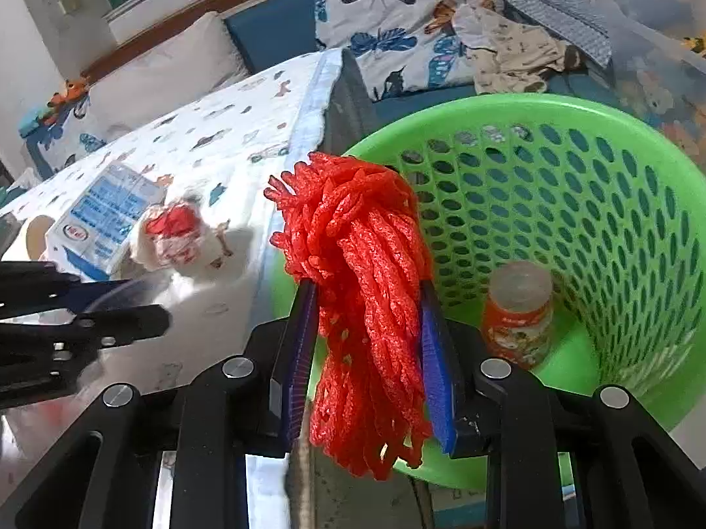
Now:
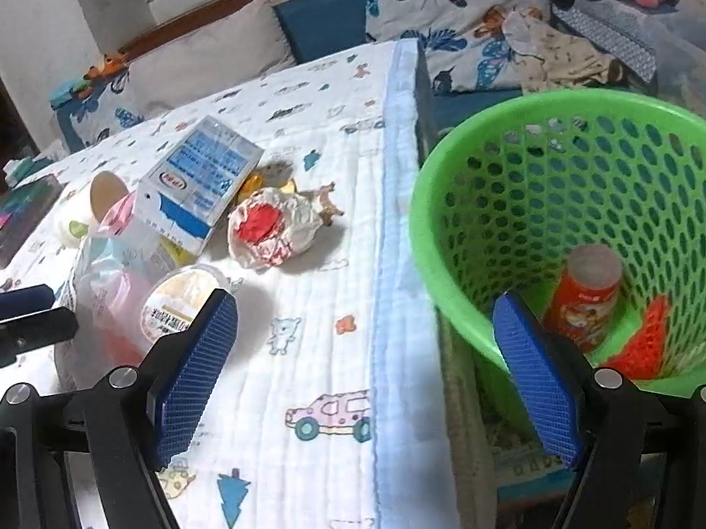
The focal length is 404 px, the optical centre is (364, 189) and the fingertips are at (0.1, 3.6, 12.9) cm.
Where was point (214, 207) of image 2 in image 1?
[113, 254]
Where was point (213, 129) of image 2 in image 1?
[117, 174]
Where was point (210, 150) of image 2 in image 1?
[112, 196]
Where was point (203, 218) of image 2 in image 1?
[102, 267]
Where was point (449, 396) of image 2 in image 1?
[296, 453]
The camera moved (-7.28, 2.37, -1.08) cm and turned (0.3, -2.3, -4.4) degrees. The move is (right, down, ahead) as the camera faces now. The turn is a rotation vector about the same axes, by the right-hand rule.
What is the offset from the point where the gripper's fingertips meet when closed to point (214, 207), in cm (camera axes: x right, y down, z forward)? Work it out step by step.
In image 1: (113, 254)
Lens distortion: too large to triangulate
Depth ≈ 27.5 cm
Right of the camera ≈ -10.7 cm
Down from the camera ≈ 1.3 cm
From the fingertips = (right, down, depth) − fingertips = (-10.7, 1.3, 27.5) − (0.1, 3.6, 12.9) = (-10.8, -2.3, 14.6) cm
If I closed now, would that point be between the fingertips? no
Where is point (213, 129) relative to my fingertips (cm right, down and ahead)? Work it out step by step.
In image 1: (117, 174)
Lens distortion: too large to triangulate
Depth ≈ 32.5 cm
Right of the camera ≈ -12.8 cm
Down from the camera ≈ -5.1 cm
From the fingertips = (right, down, depth) − fingertips = (-12.8, -5.1, 32.5) − (0.1, 3.6, 12.9) = (-12.9, -8.7, 19.6) cm
If I closed now, would that point be between the fingertips? no
